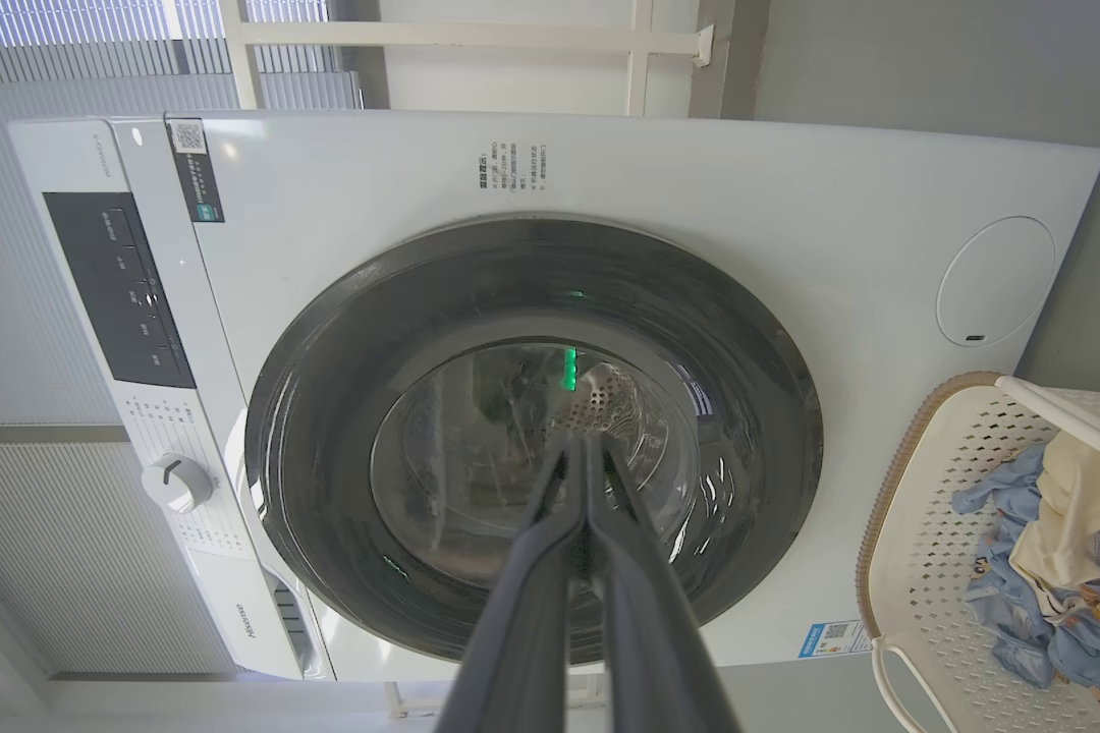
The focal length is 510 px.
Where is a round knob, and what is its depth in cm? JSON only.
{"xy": [174, 480], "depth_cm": 41.6}
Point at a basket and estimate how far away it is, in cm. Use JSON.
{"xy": [989, 413], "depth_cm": 38.1}
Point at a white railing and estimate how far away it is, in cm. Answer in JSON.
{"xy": [640, 42], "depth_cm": 96.1}
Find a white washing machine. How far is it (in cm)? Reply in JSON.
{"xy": [391, 291], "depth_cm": 32.2}
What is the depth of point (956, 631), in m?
0.43
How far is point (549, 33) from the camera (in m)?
0.96
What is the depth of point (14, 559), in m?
1.57
